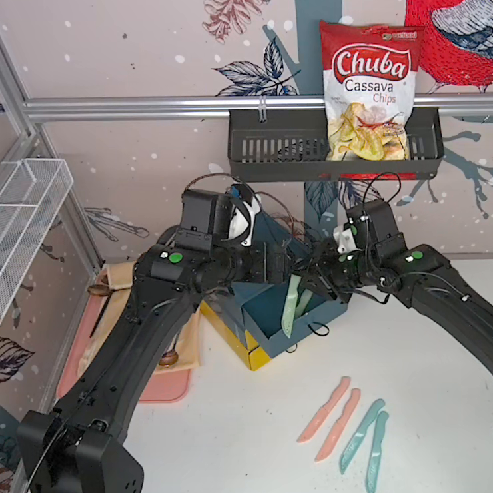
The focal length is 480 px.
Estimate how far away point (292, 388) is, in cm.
99.7
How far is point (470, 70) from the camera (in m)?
0.937
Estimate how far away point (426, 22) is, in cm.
87.7
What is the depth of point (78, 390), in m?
0.474
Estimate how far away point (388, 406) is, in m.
0.970
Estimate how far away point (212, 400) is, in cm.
97.9
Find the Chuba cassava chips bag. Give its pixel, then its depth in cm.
(370, 70), 83.3 cm
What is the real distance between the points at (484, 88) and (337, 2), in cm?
34.0
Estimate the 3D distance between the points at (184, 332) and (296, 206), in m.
0.400
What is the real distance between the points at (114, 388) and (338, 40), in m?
0.690
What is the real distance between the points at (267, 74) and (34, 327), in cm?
70.3
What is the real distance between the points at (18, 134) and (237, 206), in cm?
60.9
